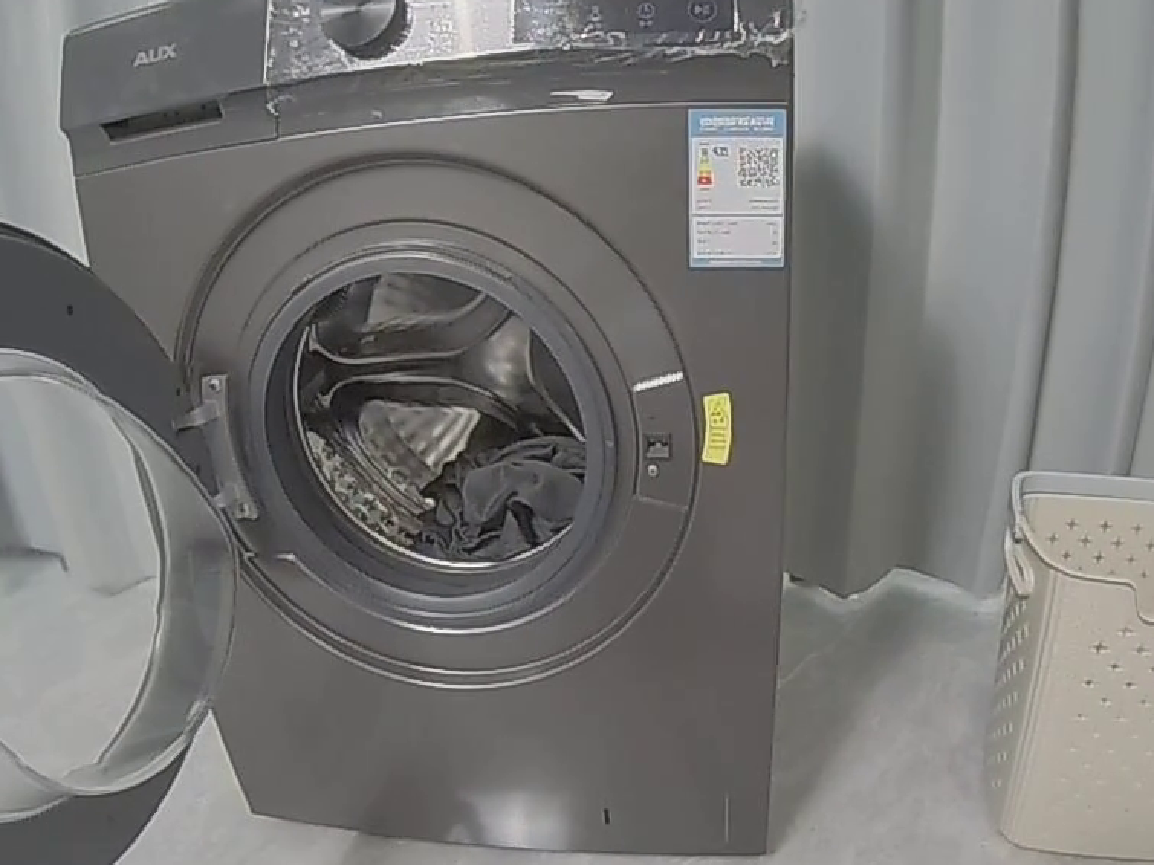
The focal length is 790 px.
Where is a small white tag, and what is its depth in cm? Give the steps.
Location: (739, 147)
Endpoints: (738, 110), (738, 266)
Span in pixels = 266 - 110 = 156 px
Real span ≈ 11.1 cm
Depth = focal length × real span / span in pixels = 790 × 11.1 / 156 = 56.2 cm
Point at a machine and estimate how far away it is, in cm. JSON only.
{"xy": [444, 220], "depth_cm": 56.0}
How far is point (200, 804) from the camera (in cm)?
87.4
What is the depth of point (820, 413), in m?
1.21
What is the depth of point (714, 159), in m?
0.53
